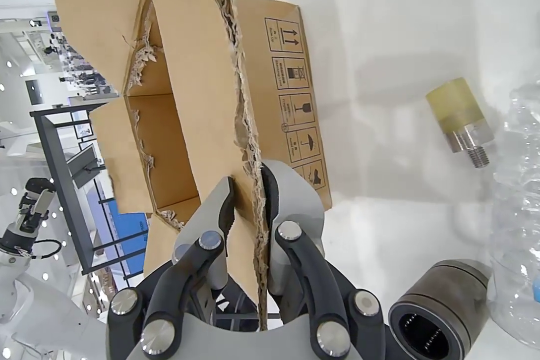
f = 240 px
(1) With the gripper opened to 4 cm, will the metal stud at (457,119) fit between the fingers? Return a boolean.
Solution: true
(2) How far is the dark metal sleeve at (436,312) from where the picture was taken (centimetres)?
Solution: 14.5 cm
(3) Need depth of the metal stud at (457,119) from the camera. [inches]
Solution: 6.0 in
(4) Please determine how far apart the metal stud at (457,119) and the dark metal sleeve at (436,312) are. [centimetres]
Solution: 13.0 cm
